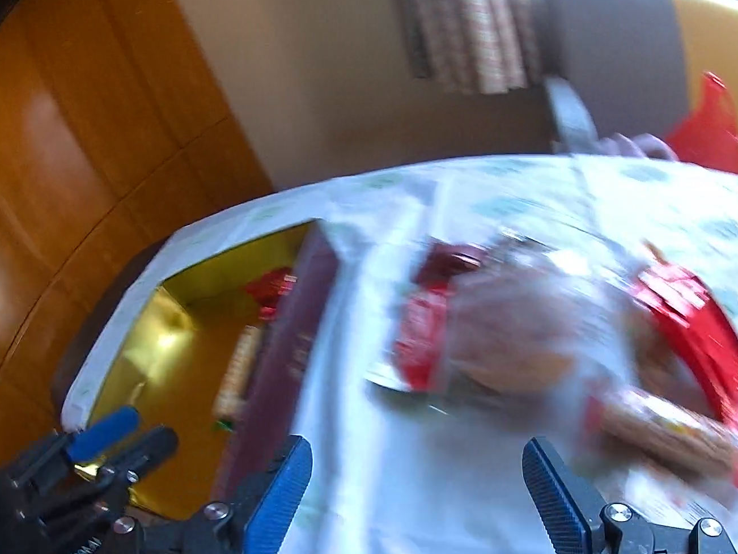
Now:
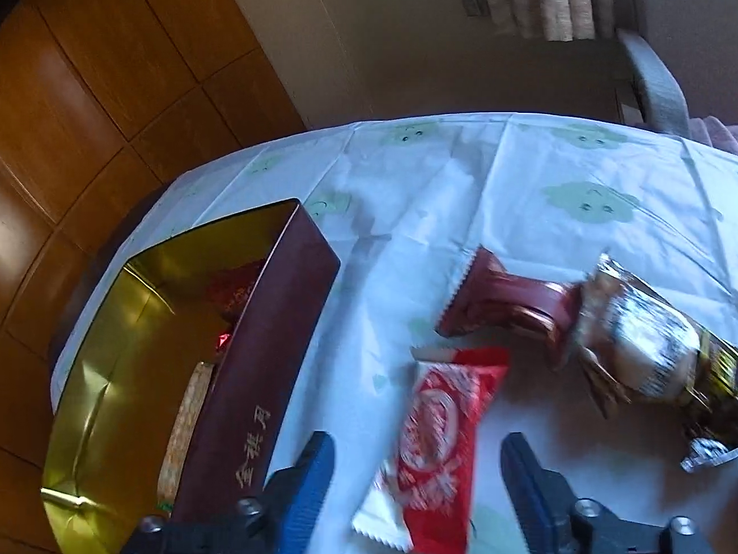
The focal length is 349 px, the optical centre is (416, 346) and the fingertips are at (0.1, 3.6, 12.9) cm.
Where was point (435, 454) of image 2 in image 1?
[421, 336]
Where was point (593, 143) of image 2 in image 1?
[505, 171]
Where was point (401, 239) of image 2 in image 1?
[382, 243]
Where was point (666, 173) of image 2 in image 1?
[557, 180]
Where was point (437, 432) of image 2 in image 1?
[421, 326]
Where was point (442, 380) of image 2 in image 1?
[421, 301]
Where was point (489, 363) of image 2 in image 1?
[446, 291]
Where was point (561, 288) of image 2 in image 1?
[484, 248]
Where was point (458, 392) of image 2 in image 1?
[429, 304]
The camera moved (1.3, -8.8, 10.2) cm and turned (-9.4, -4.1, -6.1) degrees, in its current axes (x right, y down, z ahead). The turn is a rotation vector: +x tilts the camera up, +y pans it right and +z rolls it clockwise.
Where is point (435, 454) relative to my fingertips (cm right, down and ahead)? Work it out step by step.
Same point in image 1: (421, 336)
Lens distortion: small
Without the rotation = (421, 336) rotated by (9.4, 4.1, 6.1) degrees = (451, 280)
Parallax in y = 280 - 454 = -174 px
Pixels from centre = 280 - 346 = -66 px
Depth = (focal length · move down - pixels from centre · move ahead) / parallax = (349 · (-8.8) - (-66) · 10.2) / (-174) = (-3071.2 - (-673.2)) / (-174) = -2398 / (-174) = 13.8 cm
Right of the camera = (x - centre x) · depth / focal length = (435 - 416) · 13.8 / 349 = 0.8 cm
Down from the camera = (y - centre y) · depth / focal length = (454 - 346) · 13.8 / 349 = 4.3 cm
From the fingertips = (right, down, depth) - fingertips = (0.8, 4.3, 13.8) - (0.1, 3.6, 12.9) = (0.7, 0.7, 0.9) cm
If I closed now, would that point be between the fingertips? maybe
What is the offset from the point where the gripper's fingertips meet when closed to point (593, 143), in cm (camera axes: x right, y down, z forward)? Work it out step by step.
Same point in image 1: (505, 171)
Lens distortion: too large to triangulate
Depth by eye ≈ 22.6 cm
Right of the camera ≈ 14.7 cm
Down from the camera ≈ -16.8 cm
From the fingertips = (right, down, depth) - fingertips = (14.7, -16.8, 22.6) - (0.1, 3.6, 12.9) = (14.6, -20.4, 9.7) cm
If I closed now, would that point be between the fingertips? no
